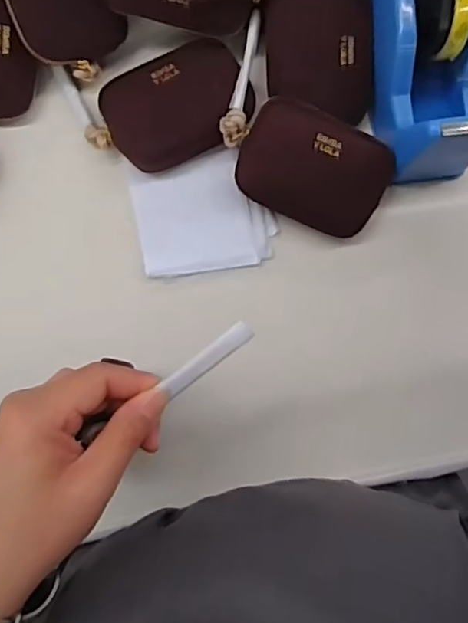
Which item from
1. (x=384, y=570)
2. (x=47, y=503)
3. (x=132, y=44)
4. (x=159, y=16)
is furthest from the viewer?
(x=132, y=44)

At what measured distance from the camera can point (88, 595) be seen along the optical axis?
0.310 m

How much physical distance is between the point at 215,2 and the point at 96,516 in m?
0.370

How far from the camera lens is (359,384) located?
0.488 m

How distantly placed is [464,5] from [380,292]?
8.77 inches

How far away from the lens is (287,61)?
44.4 centimetres

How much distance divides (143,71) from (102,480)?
31.7 centimetres

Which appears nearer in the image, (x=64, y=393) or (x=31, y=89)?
(x=64, y=393)

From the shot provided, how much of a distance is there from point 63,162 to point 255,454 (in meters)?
0.293

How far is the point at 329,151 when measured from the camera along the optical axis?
424 millimetres

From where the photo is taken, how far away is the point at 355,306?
48.5cm

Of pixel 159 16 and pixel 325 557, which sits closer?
pixel 325 557

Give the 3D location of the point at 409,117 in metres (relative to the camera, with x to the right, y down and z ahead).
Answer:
(0.133, -0.147, 0.418)

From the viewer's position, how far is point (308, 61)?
0.444m

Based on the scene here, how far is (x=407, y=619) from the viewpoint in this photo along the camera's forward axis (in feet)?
0.843

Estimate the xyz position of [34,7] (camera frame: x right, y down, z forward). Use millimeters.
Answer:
(-149, -227, 413)

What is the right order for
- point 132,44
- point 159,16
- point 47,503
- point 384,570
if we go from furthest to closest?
point 132,44 → point 159,16 → point 384,570 → point 47,503

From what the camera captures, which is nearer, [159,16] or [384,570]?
[384,570]

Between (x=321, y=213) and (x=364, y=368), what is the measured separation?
143mm

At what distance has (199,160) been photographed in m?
0.456

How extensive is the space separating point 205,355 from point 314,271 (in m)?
0.210

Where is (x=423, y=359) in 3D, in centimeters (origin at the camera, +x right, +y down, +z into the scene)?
(16.3, 4.1, 48.2)

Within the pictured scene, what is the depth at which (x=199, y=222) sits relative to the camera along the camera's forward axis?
457mm
